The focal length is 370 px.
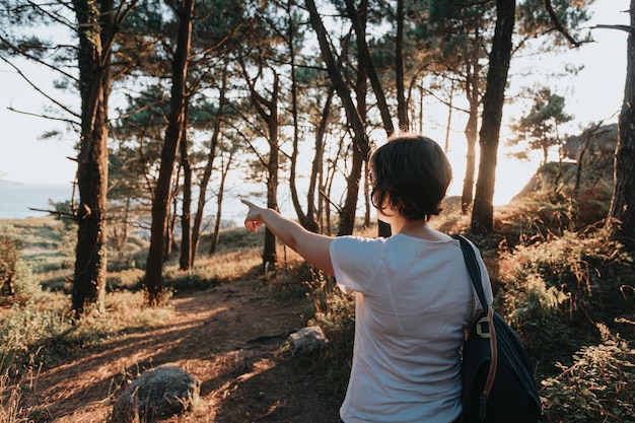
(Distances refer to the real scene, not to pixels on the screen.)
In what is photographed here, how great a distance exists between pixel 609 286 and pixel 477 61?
11498 millimetres

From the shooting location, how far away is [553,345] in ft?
11.9

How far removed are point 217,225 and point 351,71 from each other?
1406cm

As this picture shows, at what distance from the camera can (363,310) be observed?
4.59 feet

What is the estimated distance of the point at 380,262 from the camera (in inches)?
48.2

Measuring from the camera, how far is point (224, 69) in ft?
46.1

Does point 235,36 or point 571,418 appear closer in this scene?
point 571,418

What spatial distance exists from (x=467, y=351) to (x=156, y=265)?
882 cm

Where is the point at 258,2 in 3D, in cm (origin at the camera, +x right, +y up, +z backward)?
(-140, 493, -877)

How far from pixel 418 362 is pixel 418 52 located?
40.7 ft

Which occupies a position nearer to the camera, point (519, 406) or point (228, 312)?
point (519, 406)

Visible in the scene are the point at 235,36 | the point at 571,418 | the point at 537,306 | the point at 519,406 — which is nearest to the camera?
the point at 519,406

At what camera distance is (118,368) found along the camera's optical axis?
4.83 meters

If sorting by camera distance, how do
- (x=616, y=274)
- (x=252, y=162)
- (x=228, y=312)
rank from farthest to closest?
(x=252, y=162) → (x=228, y=312) → (x=616, y=274)

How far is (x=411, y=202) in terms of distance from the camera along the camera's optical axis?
4.37 ft

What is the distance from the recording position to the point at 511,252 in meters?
6.94

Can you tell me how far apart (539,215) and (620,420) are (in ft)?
20.7

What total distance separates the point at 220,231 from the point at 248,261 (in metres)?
20.4

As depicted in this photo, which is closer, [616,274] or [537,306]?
[537,306]

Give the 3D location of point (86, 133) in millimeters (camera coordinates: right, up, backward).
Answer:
(-4148, 1404, -6676)

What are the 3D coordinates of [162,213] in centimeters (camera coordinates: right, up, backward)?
(-362, -5, -870)

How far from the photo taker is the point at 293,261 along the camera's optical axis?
11.7 metres

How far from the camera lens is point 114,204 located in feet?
96.4
